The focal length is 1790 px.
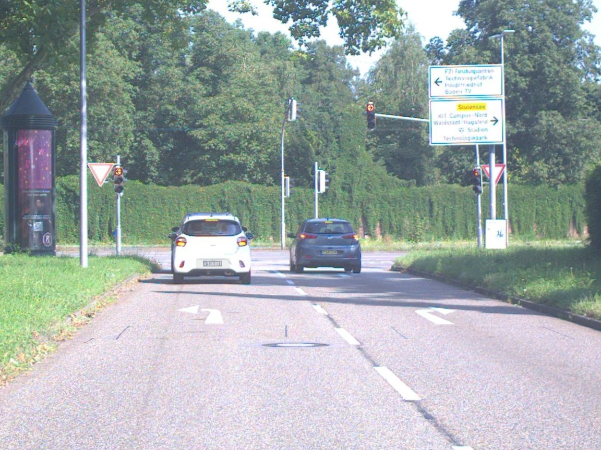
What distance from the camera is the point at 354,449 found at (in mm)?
11262

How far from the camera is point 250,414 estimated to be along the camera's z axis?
43.5 ft

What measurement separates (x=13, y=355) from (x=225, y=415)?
166 inches

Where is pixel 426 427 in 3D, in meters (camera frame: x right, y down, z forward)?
(0.88, 1.41, 12.58)

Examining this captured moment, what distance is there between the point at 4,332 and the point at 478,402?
5.53m

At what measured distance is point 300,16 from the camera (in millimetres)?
46468

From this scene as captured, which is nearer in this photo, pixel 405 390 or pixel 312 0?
pixel 405 390

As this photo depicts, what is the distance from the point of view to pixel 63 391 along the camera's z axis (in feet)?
48.5

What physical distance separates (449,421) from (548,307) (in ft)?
53.8

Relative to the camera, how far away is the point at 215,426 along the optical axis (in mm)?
12431

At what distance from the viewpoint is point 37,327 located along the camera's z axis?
19.4 m

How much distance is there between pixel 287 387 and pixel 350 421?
7.76 feet

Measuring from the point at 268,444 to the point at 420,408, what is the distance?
2541mm

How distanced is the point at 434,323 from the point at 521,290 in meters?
7.82

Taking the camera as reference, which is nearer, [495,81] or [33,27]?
[33,27]

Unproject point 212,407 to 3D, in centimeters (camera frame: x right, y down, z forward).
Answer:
(-68, 139, 1364)

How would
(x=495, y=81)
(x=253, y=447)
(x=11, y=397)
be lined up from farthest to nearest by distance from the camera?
1. (x=495, y=81)
2. (x=11, y=397)
3. (x=253, y=447)

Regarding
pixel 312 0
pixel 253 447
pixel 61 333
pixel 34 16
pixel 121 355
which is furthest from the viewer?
pixel 312 0

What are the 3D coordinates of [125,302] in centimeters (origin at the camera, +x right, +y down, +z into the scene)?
(-292, 129, 2980)

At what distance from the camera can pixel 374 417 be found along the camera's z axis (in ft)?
42.6

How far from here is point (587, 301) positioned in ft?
87.3

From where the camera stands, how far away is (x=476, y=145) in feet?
175

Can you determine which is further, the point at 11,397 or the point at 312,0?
the point at 312,0
